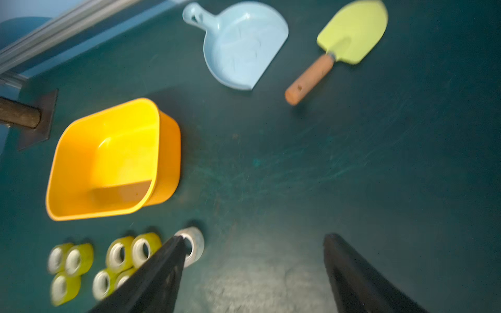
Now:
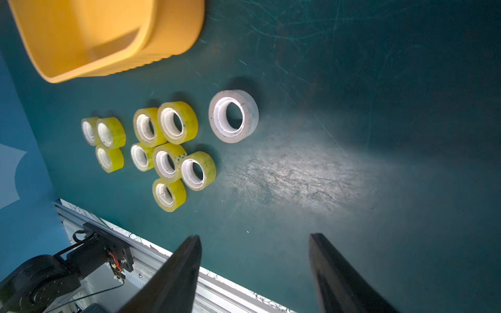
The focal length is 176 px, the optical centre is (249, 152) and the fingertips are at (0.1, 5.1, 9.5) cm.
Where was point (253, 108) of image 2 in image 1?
[200, 241]
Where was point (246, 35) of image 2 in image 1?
[200, 196]
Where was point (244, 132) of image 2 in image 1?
[192, 258]
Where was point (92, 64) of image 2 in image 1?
[98, 213]
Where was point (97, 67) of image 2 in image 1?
[101, 215]
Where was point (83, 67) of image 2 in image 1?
[90, 214]
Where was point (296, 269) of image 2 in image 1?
out of view
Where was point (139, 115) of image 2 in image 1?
[115, 243]
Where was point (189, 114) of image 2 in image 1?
[156, 244]
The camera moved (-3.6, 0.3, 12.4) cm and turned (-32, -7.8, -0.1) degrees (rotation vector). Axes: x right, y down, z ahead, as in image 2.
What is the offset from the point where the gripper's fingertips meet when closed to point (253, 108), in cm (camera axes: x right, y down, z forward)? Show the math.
In image 1: (200, 241)
Lens distortion: small, but non-square pixels can throw off triangulation
Depth: about 16.3 cm
Right of the camera: about 0.4 cm
Down from the camera: about -3.7 cm
Offset = (right, down, depth) - fingertips = (0.4, -3.7, 16.3) - (0.1, 5.1, 9.5) = (0.3, -8.8, 6.8) cm
Would the fingertips close on that exact spot? no
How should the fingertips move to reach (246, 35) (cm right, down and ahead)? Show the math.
In image 1: (200, 196)
Lens distortion: small, but non-square pixels can throw off triangulation
Depth: about 15.7 cm
Right of the camera: about -0.3 cm
Down from the camera: about -9.7 cm
Offset = (right, down, depth) - fingertips = (-0.3, -9.7, 15.7) - (0.1, 5.1, 9.5) = (-0.4, -14.8, 6.2) cm
Would the fingertips close on that exact spot? no
